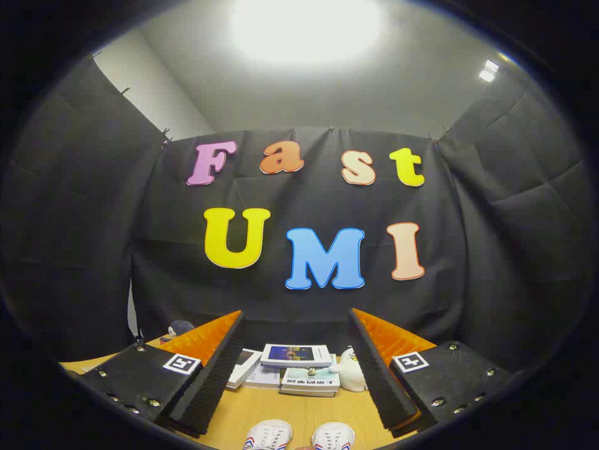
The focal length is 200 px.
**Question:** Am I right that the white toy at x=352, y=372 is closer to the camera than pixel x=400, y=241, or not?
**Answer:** yes

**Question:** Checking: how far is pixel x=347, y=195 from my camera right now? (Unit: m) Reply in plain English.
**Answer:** Pixel x=347, y=195 is at a depth of 0.978 meters.

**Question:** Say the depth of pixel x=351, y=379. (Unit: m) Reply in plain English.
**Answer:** From the viewpoint of this photo, pixel x=351, y=379 is 0.408 meters away.

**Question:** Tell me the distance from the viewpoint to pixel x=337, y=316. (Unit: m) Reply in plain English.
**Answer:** From the lens, pixel x=337, y=316 is about 0.828 meters away.

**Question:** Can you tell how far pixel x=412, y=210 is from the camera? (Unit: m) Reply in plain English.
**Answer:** From where the picture was taken, pixel x=412, y=210 is about 0.920 meters away.

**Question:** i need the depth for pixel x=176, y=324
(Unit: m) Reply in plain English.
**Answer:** The camera is separated from pixel x=176, y=324 by 0.513 meters.

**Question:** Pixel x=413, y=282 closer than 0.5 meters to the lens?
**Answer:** no

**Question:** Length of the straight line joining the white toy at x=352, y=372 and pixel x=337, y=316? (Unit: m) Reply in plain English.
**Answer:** Measured in 3D, the distance from the white toy at x=352, y=372 to pixel x=337, y=316 is 0.405 meters.

